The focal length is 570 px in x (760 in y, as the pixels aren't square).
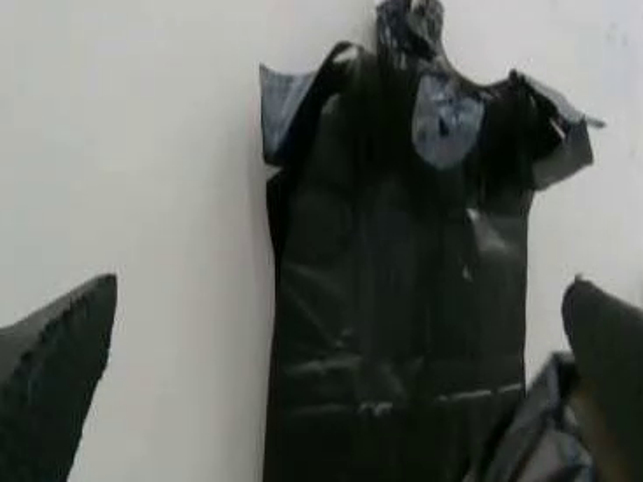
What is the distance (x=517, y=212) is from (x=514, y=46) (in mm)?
204

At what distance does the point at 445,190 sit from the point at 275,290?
0.182 meters

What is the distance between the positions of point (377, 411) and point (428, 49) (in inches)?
10.64

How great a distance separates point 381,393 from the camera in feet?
1.722

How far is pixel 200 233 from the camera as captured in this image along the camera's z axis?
0.492 meters

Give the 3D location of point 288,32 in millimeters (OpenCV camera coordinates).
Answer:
(-32, -147, 552)

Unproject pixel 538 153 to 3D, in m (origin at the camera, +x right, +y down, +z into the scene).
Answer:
(0.207, -0.061, 0.558)

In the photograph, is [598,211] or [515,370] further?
[598,211]

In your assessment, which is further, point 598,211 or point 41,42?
point 598,211

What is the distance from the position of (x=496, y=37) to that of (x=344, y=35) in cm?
22.4

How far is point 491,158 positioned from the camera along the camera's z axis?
57.3 centimetres

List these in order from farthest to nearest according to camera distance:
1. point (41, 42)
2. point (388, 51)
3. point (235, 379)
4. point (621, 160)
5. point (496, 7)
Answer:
point (621, 160)
point (496, 7)
point (388, 51)
point (235, 379)
point (41, 42)

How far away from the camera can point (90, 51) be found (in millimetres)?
451

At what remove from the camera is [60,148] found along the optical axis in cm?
43.4

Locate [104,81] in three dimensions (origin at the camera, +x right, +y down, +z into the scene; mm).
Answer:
(-174, -95, 455)

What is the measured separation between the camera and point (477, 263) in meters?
0.571

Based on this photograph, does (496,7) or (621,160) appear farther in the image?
(621,160)

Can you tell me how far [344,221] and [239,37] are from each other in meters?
0.158

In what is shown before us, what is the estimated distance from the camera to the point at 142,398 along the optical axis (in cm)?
45.7

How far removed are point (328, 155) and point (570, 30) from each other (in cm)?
45.5

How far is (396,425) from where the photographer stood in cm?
53.1

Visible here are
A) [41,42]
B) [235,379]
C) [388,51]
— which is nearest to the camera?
[41,42]

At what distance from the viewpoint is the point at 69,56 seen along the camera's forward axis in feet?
1.450
